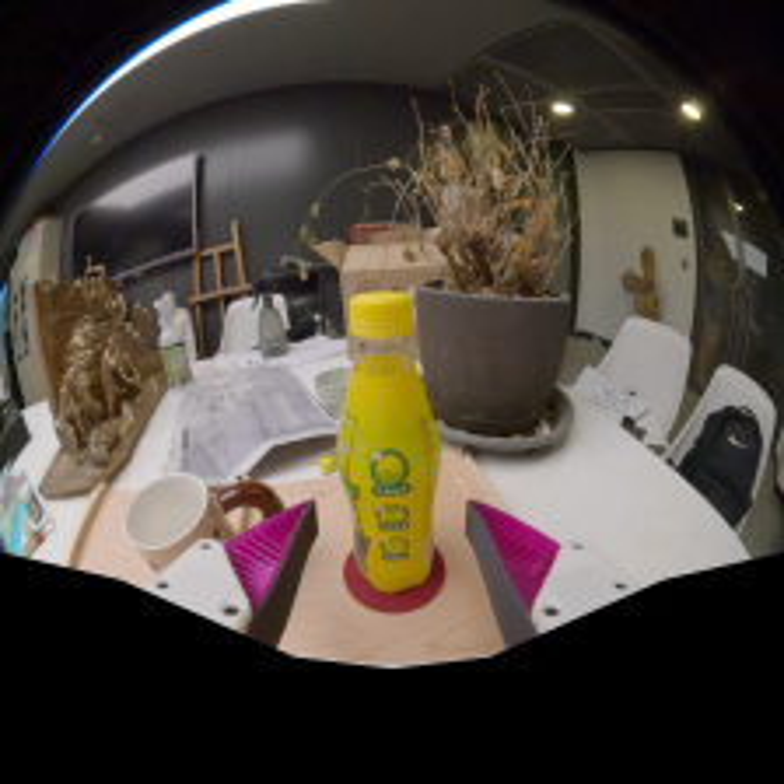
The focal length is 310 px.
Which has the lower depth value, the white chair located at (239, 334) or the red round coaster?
the red round coaster

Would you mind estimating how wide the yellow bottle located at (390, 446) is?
54 millimetres

